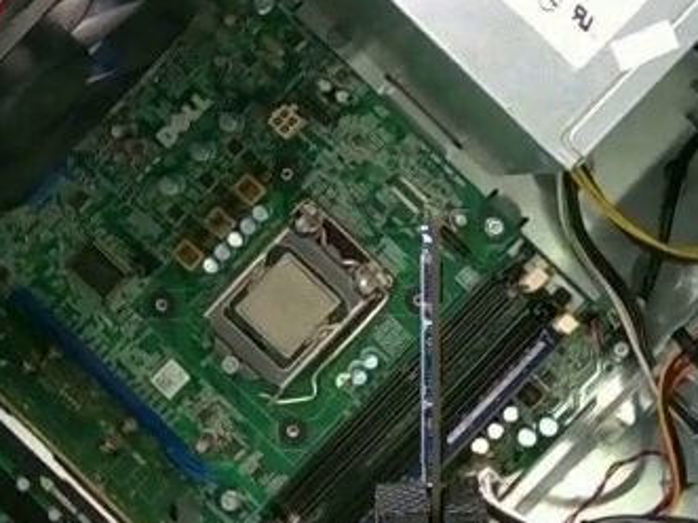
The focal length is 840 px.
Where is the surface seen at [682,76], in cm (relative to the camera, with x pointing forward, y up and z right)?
(34.3, 7.8, 14.1)

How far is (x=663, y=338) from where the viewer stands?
0.35m

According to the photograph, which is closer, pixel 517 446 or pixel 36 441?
pixel 36 441

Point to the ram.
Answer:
[429, 353]

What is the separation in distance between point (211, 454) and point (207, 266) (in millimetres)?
78

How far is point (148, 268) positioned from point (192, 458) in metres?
0.08

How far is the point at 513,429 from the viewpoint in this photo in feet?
1.13

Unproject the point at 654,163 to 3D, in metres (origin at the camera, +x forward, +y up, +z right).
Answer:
(0.346, 0.041, 0.129)

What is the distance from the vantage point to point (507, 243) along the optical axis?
13.49 inches

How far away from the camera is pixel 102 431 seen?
314 mm

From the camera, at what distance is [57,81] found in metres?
0.24

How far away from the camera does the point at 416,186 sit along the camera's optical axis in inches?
13.47

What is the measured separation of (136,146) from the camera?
33.7cm

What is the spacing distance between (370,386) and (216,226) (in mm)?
91

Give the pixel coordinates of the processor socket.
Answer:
(277, 313)

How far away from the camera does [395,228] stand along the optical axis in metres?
0.34

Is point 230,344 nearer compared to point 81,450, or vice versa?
point 81,450

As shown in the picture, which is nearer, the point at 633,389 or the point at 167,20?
the point at 167,20

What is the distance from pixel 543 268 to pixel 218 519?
6.64 inches
